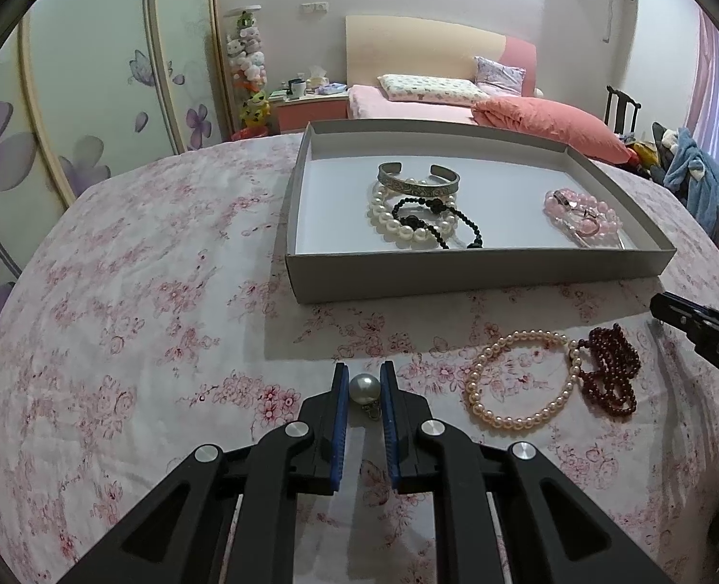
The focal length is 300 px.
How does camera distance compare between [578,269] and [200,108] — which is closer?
[578,269]

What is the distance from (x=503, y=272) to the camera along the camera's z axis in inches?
5.75

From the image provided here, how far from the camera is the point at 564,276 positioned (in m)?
0.16

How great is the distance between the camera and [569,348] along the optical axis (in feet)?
0.43

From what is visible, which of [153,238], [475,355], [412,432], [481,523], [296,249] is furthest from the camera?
[153,238]

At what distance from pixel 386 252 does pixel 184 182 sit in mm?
261

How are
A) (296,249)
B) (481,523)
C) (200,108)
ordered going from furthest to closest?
1. (200,108)
2. (296,249)
3. (481,523)

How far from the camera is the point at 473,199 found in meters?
0.22

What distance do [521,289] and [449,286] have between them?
0.05m

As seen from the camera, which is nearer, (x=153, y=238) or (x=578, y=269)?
(x=578, y=269)

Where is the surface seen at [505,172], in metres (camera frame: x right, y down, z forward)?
(0.150, -0.124, 0.262)

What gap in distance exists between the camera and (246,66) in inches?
54.20

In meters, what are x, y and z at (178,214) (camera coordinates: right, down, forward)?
(-0.161, -0.069, 0.222)

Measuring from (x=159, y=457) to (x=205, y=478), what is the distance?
81mm

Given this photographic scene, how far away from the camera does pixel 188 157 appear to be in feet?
1.03

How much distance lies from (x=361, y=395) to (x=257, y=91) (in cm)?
210.4

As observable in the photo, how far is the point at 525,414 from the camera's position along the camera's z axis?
0.371ft

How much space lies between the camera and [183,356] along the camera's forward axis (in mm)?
134

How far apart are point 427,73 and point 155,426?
2283 mm

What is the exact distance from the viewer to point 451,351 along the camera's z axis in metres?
0.14

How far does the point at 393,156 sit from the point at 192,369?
9.95 inches

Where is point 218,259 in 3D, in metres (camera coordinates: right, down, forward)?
(-0.093, -0.022, 0.181)

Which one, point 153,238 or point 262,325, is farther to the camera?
point 153,238
